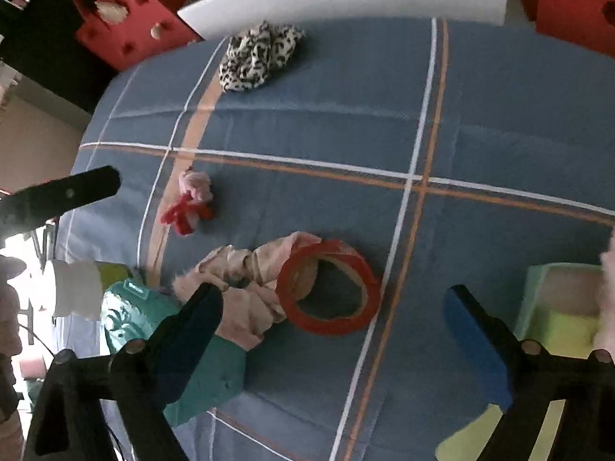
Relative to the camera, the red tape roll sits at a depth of 161mm.
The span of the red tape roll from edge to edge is 53mm.
